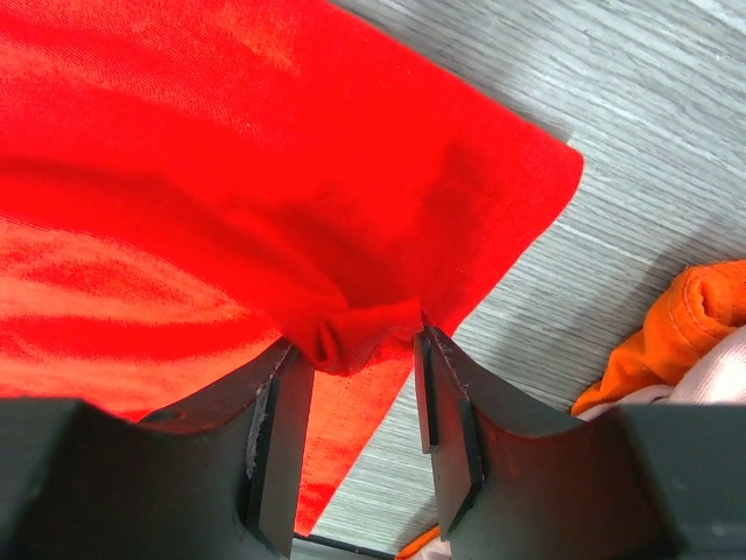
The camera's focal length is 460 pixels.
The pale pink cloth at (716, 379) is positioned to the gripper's right.
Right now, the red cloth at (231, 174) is 65 millimetres from the gripper tips.
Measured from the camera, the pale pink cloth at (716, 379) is 131 millimetres away.
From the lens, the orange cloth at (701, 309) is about 137 millimetres away.
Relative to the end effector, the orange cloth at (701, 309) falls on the right.
